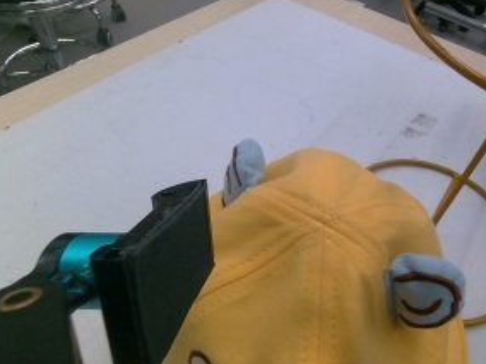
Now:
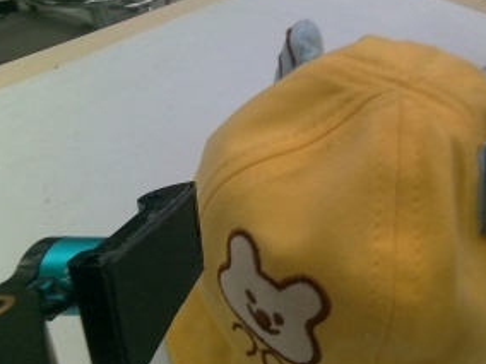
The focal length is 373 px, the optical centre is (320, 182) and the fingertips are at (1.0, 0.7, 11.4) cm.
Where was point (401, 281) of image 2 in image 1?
out of view
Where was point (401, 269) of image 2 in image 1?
out of view
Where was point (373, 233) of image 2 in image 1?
[302, 356]
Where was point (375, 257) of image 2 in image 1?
out of view
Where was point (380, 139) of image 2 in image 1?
[306, 277]
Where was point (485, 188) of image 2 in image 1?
[392, 297]
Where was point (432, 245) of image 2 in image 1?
out of view
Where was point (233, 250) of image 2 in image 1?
out of view
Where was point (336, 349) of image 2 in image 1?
out of view
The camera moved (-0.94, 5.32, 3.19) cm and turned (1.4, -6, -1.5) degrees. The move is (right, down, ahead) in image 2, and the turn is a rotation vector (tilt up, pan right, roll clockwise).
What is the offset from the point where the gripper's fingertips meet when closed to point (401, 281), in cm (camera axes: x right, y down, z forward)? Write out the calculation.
In image 1: out of view, so can't triangulate
Depth ≈ 9.9 cm
Right of the camera = (x - centre x) · depth / focal length = (401 - 320) · 9.9 / 373 = 2.1 cm
Down from the camera = (y - centre y) · depth / focal length = (281 - 182) · 9.9 / 373 = 2.6 cm
Offset = (right, down, depth) - fingertips = (2.1, 2.6, 9.9) - (1.0, 0.7, 11.4) = (1.1, 1.9, -1.5) cm
Between the fingers? maybe
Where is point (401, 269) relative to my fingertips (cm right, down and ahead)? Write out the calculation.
In image 1: out of view, so can't triangulate
Depth ≈ 10.0 cm
Right of the camera = (x - centre x) · depth / focal length = (401 - 320) · 10.0 / 373 = 2.2 cm
Down from the camera = (y - centre y) · depth / focal length = (269 - 182) · 10.0 / 373 = 2.3 cm
Offset = (right, down, depth) - fingertips = (2.2, 2.3, 10.0) - (1.0, 0.7, 11.4) = (1.2, 1.6, -1.4) cm
Between the fingers? maybe
